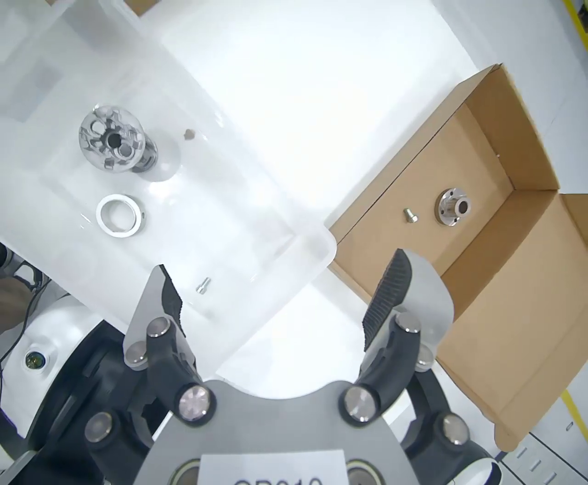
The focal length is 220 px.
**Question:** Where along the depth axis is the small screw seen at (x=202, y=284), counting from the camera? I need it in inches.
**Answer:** 11.2 in

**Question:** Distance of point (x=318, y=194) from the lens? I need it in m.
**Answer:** 0.289 m

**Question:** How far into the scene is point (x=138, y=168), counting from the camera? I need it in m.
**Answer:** 0.229 m

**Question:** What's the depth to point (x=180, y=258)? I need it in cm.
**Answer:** 27.5 cm

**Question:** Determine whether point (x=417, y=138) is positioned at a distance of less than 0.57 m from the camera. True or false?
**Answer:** true

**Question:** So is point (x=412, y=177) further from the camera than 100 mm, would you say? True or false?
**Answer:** true

